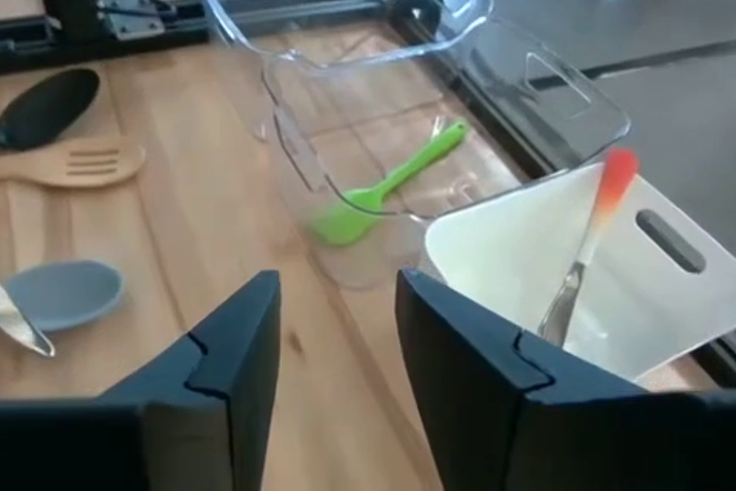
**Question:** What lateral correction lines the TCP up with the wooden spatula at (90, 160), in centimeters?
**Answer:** Left by 19.4 centimeters

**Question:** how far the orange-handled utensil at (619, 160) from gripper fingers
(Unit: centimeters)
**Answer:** 34.9 centimeters

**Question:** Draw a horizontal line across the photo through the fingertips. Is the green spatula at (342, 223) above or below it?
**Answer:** Above

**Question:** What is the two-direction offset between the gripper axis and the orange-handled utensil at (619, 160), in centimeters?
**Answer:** Right by 22.6 centimeters, down by 4.0 centimeters

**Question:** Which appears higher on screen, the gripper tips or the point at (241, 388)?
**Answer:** The gripper tips

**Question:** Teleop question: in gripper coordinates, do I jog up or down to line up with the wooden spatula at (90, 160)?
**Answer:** Down

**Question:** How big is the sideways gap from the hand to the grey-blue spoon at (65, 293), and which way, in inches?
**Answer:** Left by 6.7 inches

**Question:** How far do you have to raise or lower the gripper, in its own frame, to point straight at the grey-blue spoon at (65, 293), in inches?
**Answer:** Down by 4.6 inches

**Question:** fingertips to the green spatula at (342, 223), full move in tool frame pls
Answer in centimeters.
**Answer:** Right by 2.4 centimeters, down by 10.3 centimeters, forward by 29.3 centimeters

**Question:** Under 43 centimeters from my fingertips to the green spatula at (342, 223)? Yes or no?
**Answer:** Yes

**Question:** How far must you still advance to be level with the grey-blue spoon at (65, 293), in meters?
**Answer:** 0.202 meters

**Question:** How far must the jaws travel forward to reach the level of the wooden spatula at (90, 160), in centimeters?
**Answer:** 32.5 centimeters

